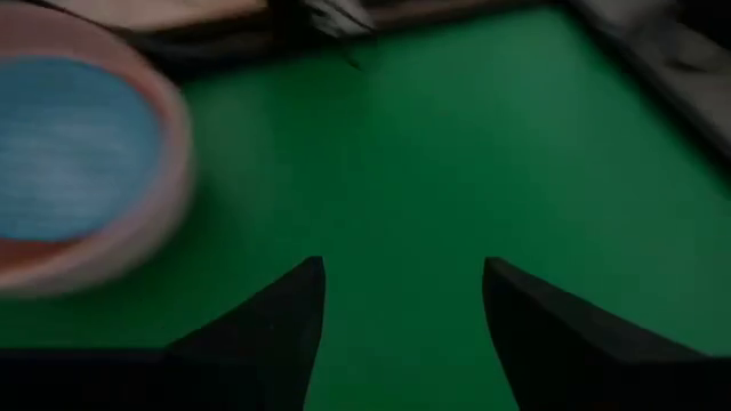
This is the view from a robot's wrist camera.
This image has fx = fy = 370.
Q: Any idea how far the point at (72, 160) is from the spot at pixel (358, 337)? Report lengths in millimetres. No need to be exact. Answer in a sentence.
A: They're about 225 mm apart.
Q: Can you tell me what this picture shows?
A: It is a dim, blurry view past two dark gripper fingers of a green surface with a round, pale-rimmed object at the left and dark-edged items along the top and right.
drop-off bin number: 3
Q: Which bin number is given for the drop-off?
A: The drop-off bin is number 3.
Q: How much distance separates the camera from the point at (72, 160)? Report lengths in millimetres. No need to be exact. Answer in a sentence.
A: The camera is 233 mm from the point at (72, 160).
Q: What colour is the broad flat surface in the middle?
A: Green
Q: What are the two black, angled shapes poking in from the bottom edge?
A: They look like the fingers of the gripper that carries the camera.
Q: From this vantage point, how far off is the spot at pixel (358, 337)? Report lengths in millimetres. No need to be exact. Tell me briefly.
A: Roughly 278 mm from the viewpoint.
